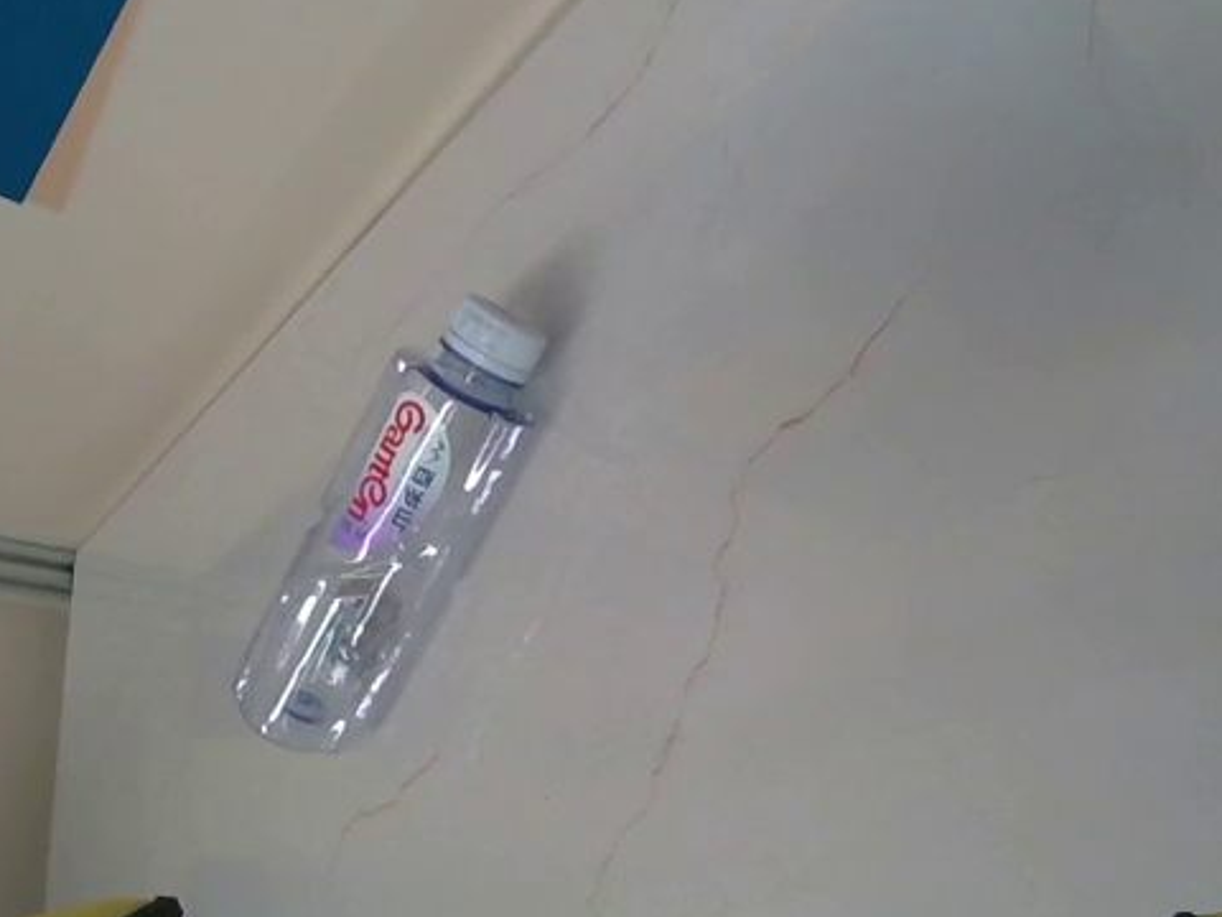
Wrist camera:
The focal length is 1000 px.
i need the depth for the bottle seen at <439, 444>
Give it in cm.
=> 33.5
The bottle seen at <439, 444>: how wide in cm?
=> 5.8
